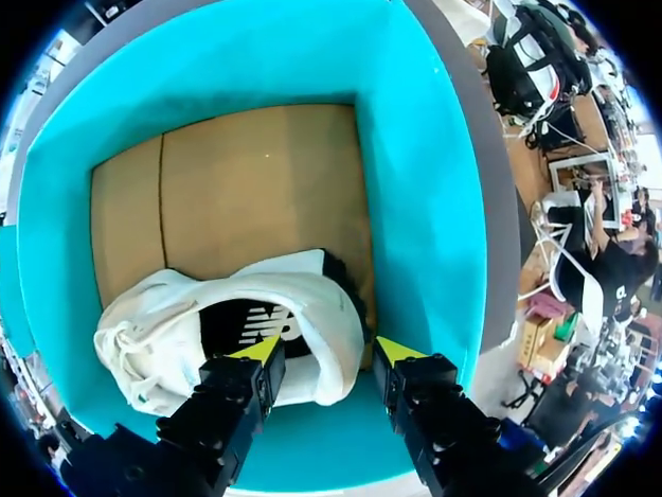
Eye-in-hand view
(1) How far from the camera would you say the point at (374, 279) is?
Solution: about 0.211 metres
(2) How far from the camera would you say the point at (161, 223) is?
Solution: about 0.181 metres
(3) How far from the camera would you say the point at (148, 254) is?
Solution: about 0.181 metres
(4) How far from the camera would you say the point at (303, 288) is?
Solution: about 0.121 metres
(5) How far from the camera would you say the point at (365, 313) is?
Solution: about 0.212 metres
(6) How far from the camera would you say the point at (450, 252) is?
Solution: about 0.093 metres
